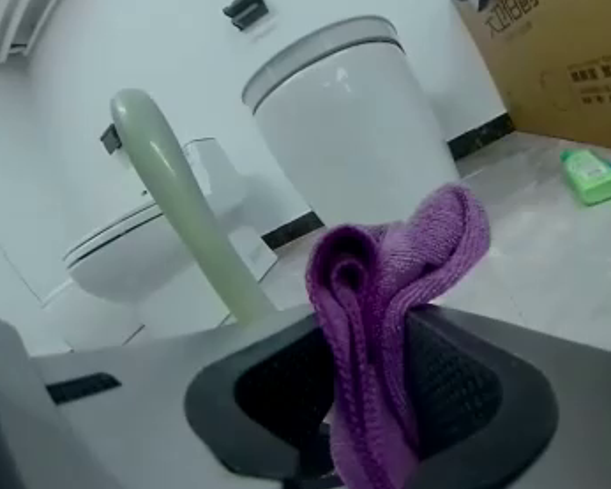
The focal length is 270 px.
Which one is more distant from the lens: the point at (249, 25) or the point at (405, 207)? point at (249, 25)
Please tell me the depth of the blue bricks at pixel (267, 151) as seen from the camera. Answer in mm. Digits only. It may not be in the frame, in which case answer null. null
